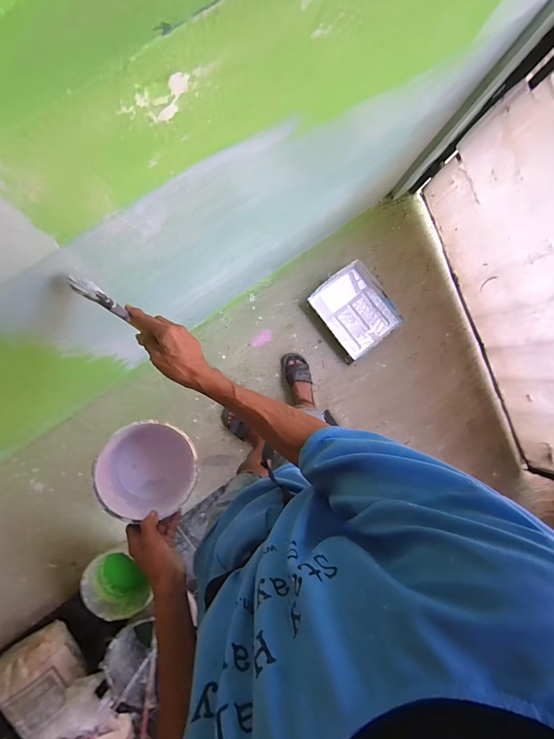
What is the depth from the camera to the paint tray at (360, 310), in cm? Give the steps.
Edge pixels: (329, 277), (379, 343)
Actual span across the line of sight ~ 36.9 cm
Span in the image = sqrt((379 - 329)**2 + (343 - 277)**2) = 83 px
Focal length ~ 330 px
Depth = focal length * actual span / span in the image = 330 * 36.9 / 83 = 146.7 cm
